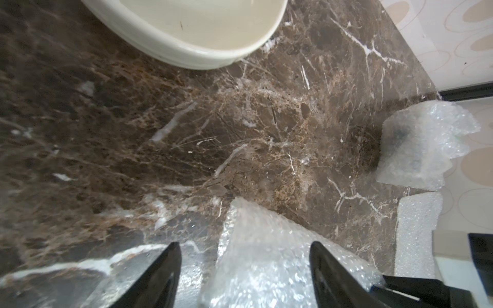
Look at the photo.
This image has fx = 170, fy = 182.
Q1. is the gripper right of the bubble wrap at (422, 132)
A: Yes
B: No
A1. B: No

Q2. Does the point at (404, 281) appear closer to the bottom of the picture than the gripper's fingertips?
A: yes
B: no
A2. A: yes

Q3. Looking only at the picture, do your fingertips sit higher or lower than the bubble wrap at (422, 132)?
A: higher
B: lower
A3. B: lower

